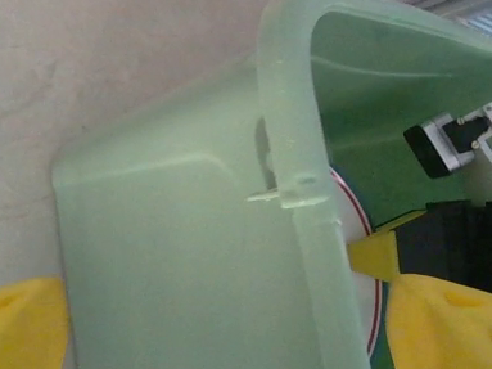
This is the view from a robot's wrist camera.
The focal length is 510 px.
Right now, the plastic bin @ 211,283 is 10.0 centimetres from the gripper tips.
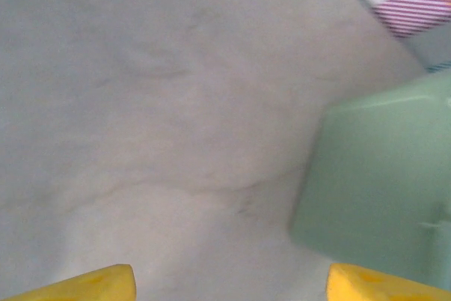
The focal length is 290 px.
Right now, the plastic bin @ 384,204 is 22.6 centimetres from the gripper tips.
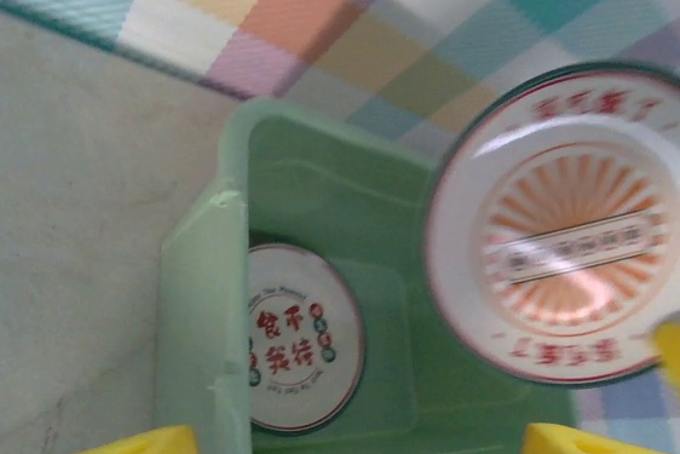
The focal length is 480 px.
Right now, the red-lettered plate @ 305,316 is 38.1 centimetres from the gripper tips.
